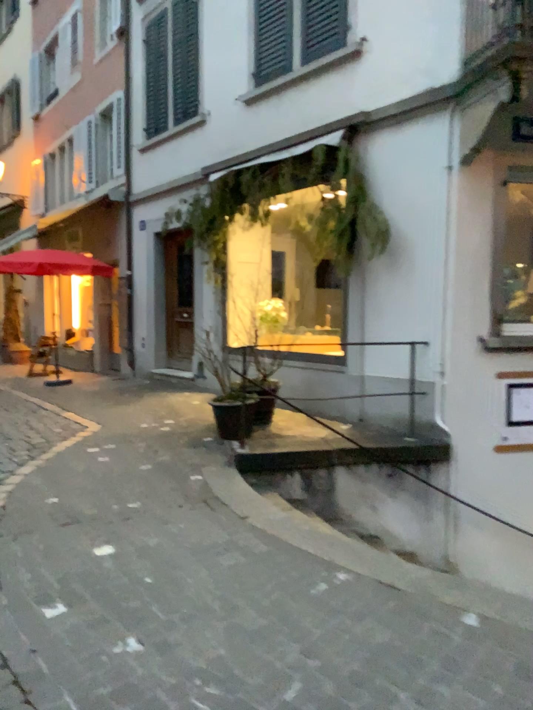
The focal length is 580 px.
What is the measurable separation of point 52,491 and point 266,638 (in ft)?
8.08

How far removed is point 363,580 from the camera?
2.81 metres

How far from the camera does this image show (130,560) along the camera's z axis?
305 centimetres

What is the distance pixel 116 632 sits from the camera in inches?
93.7

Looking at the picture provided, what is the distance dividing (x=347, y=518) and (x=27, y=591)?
2.26m

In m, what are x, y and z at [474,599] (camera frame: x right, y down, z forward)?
(0.94, 1.14, 2.62)

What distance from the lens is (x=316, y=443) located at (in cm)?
490

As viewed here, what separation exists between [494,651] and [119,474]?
3162mm

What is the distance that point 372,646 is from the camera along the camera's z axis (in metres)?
2.24

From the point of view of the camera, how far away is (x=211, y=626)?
240 cm

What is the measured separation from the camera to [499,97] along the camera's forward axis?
14.4 feet

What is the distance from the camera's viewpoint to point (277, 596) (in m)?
2.64

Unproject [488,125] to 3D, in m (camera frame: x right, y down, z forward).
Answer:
(1.72, -1.72, 4.48)

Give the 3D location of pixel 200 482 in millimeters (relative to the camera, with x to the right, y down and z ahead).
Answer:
(-500, 1035, 4438)

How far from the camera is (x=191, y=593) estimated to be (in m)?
2.68
